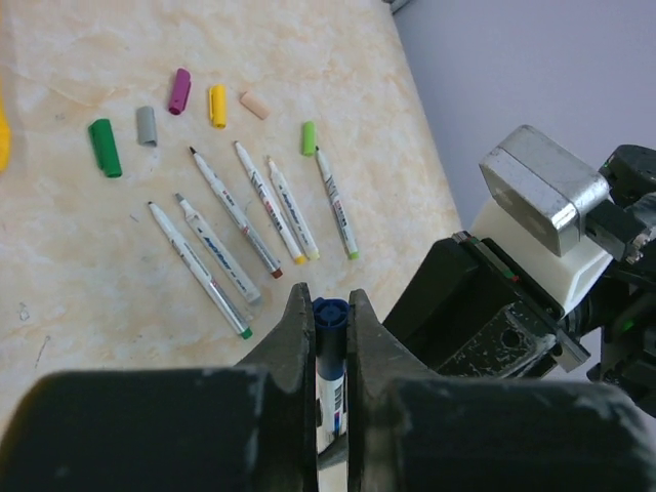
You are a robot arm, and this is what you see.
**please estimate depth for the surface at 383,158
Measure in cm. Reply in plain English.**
The range from the camera to the surface at 383,158 is 55.6 cm.

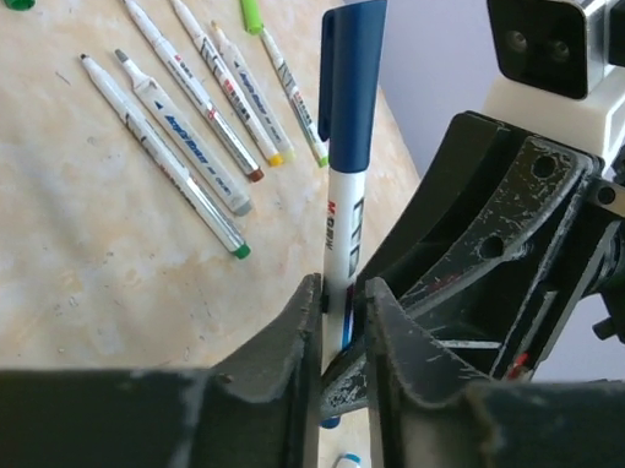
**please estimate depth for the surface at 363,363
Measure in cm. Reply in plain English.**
The range from the camera to the surface at 363,363 is 15.3 cm.

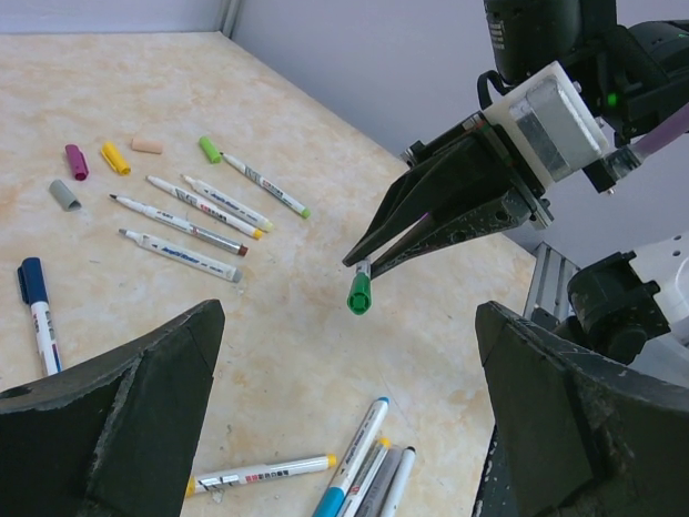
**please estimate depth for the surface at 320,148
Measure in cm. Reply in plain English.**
The range from the camera to the surface at 320,148 is 65.7 cm.

